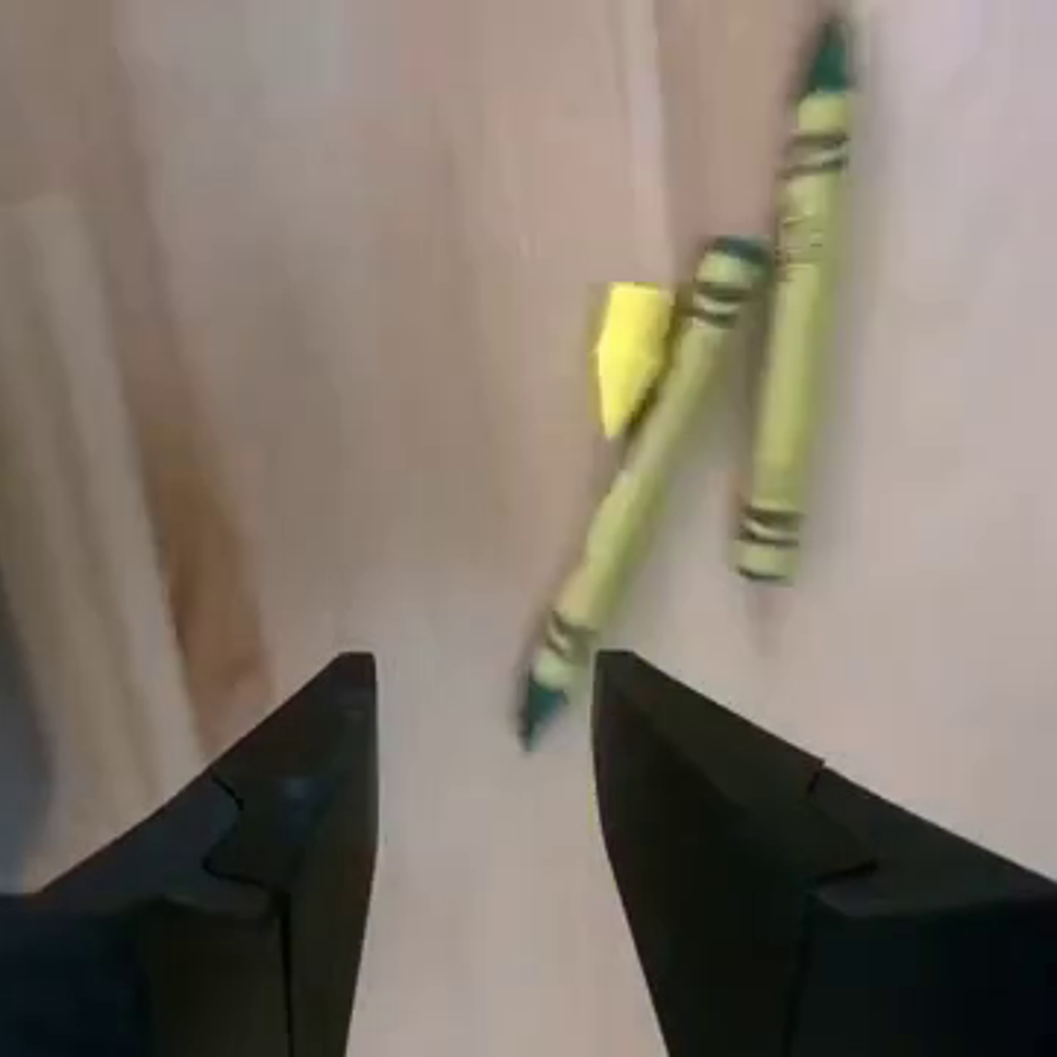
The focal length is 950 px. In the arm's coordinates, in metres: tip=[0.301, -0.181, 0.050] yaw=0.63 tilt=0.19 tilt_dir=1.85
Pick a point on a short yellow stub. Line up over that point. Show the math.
Short yellow stub: at (629, 347)
Where the gripper would land: (443, 592)
Error right in the image: about 0.029 m
Error up in the image: about 0.042 m
Image right, in the arm's axes = (cos(yaw), sin(yaw)) = (cos(0.63), sin(0.63)) = (0.808, 0.589)
Image up, in the arm's axes = (-sin(yaw), cos(yaw)) = (-0.589, 0.808)
Move = error right * image right + error up * image up = 0.029 * (0.808, 0.589) + 0.042 * (-0.589, 0.808) = (-0.001, 0.051) m
New position = tip + move = (0.301, -0.181) + (-0.001, 0.051) = (0.300, -0.130) m
Distance to move = sqrt((-0.001)^2 + 0.051^2) = 0.051 m
Lined up before moving (within 0.02 m)? 0.051 >= 0.02, so no
